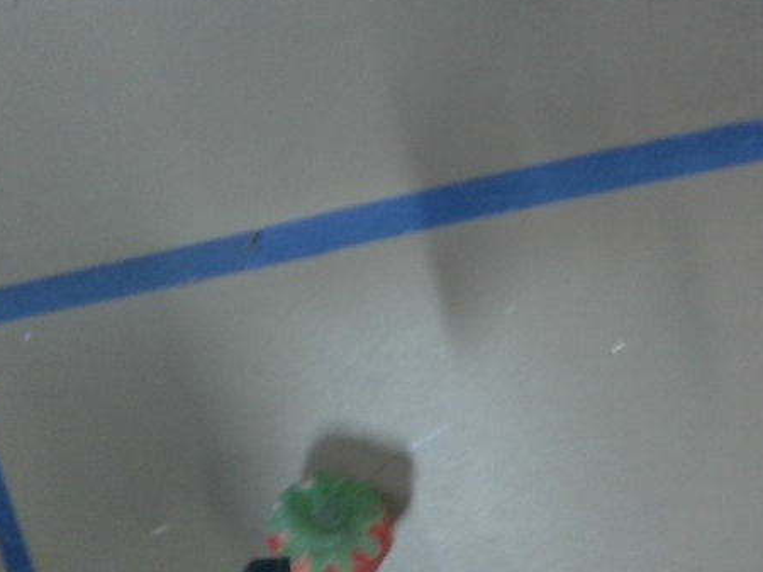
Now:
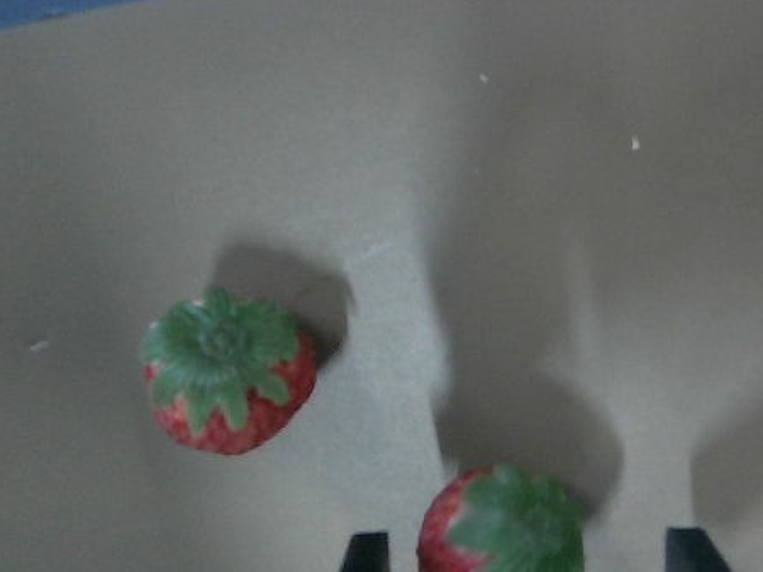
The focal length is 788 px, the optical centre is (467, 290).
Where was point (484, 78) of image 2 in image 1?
[509, 309]
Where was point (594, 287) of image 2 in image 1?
[597, 448]
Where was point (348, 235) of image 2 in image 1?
[413, 423]
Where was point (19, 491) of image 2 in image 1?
out of view
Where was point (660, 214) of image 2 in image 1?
[639, 393]
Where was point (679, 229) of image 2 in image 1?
[653, 403]
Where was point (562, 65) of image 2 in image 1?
[562, 298]
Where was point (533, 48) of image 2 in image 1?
[542, 288]
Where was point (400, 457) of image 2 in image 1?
out of view
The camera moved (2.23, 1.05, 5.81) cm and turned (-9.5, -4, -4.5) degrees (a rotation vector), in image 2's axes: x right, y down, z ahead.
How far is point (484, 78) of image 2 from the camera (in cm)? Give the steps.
Same point in image 1: (509, 309)
Lens distortion: small
Without the rotation = (509, 309) rotated by (9.5, 4, 4.5) degrees = (569, 183)
Shift in y = 183 - 78 = 105 px
Pixels from centre = 183 - 290 = -107 px
Depth = (focal length * move down - pixels from centre * move ahead) / shift = (788 * 1.05 - (-107) * 5.81) / 105 = (827.4 - (-621.67)) / 105 = 1449.07 / 105 = 13.8 cm
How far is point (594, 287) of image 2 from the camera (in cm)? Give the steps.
Same point in image 1: (597, 448)
Lens distortion: small
Without the rotation = (597, 448) rotated by (9.5, 4, 4.5) degrees = (643, 328)
Shift in x = 643 - 594 = 49 px
Pixels from centre = 643 - 467 = 176 px
Depth = (focal length * move right - pixels from centre * move ahead) / shift = (788 * 2.23 - 176 * 5.81) / 49 = (1757.24 - 1022.56) / 49 = 734.68 / 49 = 15.0 cm
